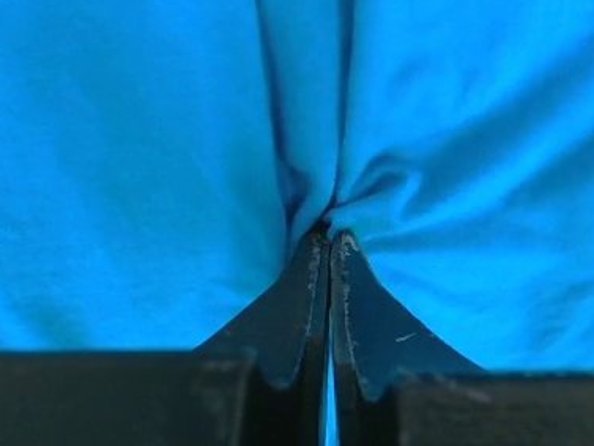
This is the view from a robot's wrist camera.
Pixel [462, 10] nearer to the lens than pixel [448, 418]? Yes or no?
=> no
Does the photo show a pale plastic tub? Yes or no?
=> no
Does the photo show a blue cloth? Yes or no?
=> yes
From this vantage point, how far off is pixel [251, 319]? Answer in a sentence.
=> The z-distance from the camera to pixel [251, 319] is 9.5 centimetres.
